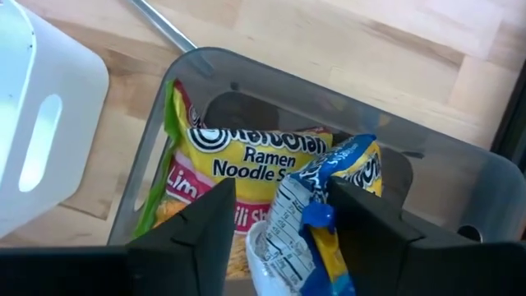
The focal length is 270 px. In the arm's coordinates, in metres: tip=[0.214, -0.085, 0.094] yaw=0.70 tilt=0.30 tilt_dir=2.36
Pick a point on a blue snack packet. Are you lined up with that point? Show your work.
Blue snack packet: pixel (324, 215)
Spot straight below the gripper: (286, 186)
Gap right in the image ~ 0.013 m
Gap up in the image ~ -0.007 m
Image right, in the arm's axes = (cos(yaw), sin(yaw)) = (cos(0.70), sin(0.70)) = (0.765, 0.644)
Image up, in the arm's axes = (-sin(yaw), cos(yaw)) = (-0.644, 0.765)
Move = gap right * image right + gap up * image up = 0.013 * (0.765, 0.644) + (-0.007) * (-0.644, 0.765) = (0.014, 0.003) m
Target = tip + move = (0.214, -0.085) + (0.014, 0.003) = (0.228, -0.082) m
Distance to move = sqrt(0.014**2 + 0.003**2) = 0.014 m
Lined up (within 0.02 m)? 0.014 < 0.02, so yes
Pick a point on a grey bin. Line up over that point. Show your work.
Grey bin: pixel (427, 164)
Spot straight below the gripper: (286, 186)
Gap right in the image ~ 0.119 m
Gap up in the image ~ -0.003 m
Image right, in the arm's axes = (cos(yaw), sin(yaw)) = (cos(0.70), sin(0.70)) = (0.765, 0.644)
Image up, in the arm's axes = (-sin(yaw), cos(yaw)) = (-0.644, 0.765)
Move = gap right * image right + gap up * image up = 0.119 * (0.765, 0.644) + (-0.003) * (-0.644, 0.765) = (0.093, 0.074) m
Target = tip + move = (0.214, -0.085) + (0.093, 0.074) = (0.307, -0.011) m
Distance to move = sqrt(0.093**2 + 0.074**2) = 0.119 m
Lined up before moving (within 0.02 m)? 0.119 >= 0.02, so no
